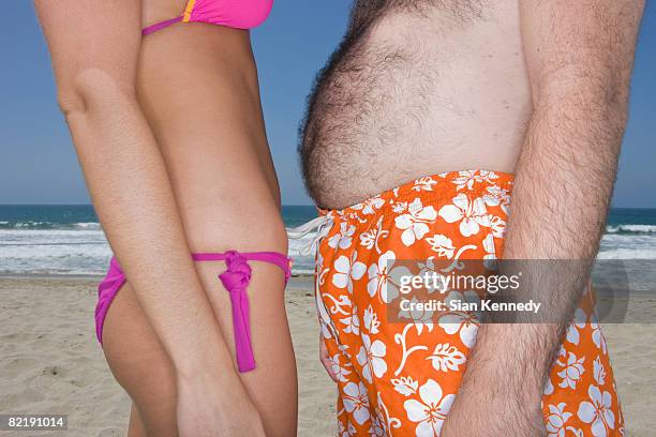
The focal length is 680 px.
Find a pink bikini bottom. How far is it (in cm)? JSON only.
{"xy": [230, 285], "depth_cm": 77.0}
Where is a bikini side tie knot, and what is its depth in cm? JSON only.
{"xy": [239, 306], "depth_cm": 77.3}
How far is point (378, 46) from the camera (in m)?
0.83
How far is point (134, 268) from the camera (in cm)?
69.6
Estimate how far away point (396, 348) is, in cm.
71.2
